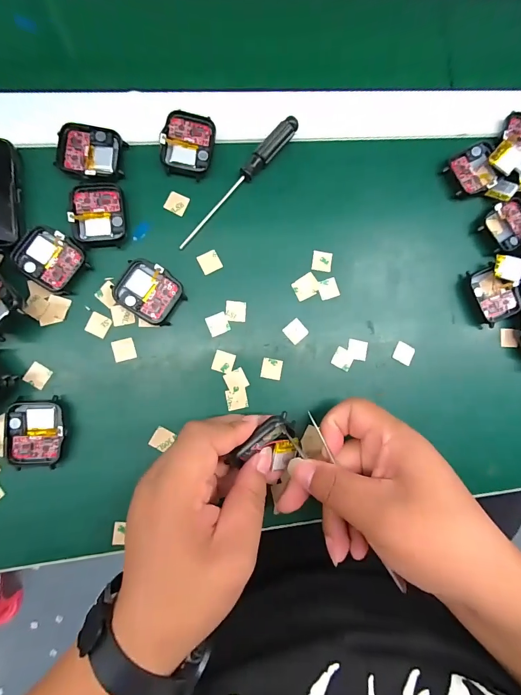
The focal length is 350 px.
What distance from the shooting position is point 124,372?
254mm

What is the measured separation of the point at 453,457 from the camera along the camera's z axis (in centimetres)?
28.3

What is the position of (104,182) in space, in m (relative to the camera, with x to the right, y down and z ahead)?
(-0.113, -0.120, 0.253)

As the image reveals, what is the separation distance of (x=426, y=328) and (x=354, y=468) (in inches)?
5.15

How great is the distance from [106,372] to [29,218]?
0.124 metres

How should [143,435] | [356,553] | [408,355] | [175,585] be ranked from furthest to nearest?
[408,355]
[143,435]
[356,553]
[175,585]

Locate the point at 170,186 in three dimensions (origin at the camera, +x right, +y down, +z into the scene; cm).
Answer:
(-6.9, -12.3, 26.7)

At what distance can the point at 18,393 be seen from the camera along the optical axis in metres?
0.244

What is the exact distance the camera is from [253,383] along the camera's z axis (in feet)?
0.869

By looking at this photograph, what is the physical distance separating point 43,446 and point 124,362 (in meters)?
0.076

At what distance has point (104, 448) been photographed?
0.248 meters

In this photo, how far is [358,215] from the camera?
0.282 meters

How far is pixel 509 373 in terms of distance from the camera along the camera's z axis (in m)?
0.292

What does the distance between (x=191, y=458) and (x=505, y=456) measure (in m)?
0.264

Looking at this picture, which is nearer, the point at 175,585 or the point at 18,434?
the point at 175,585

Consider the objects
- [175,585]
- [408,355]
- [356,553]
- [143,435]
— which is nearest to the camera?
[175,585]

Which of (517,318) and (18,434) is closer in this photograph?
(18,434)

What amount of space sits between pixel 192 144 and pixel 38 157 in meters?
0.111

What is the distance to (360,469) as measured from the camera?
9.09 inches

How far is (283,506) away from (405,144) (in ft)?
0.977

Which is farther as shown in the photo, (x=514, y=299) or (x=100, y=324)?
(x=514, y=299)

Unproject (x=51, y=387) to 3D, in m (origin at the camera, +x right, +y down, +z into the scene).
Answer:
(-0.149, 0.028, 0.249)

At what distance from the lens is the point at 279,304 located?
10.64 inches
